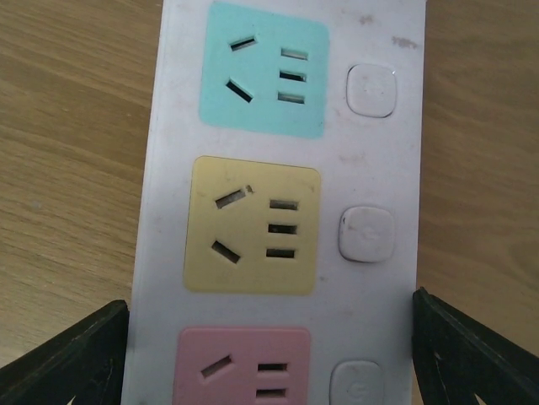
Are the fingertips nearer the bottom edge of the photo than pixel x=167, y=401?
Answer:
Nope.
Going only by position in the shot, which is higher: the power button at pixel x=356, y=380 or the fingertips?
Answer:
The fingertips.
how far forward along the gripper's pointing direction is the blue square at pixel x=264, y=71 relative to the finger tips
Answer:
0.9in.
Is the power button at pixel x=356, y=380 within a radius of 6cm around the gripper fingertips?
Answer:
Yep.
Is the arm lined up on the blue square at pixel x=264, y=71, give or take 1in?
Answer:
Nope.
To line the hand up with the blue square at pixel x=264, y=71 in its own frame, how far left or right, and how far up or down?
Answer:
Left 0.1in; up 2.5in.
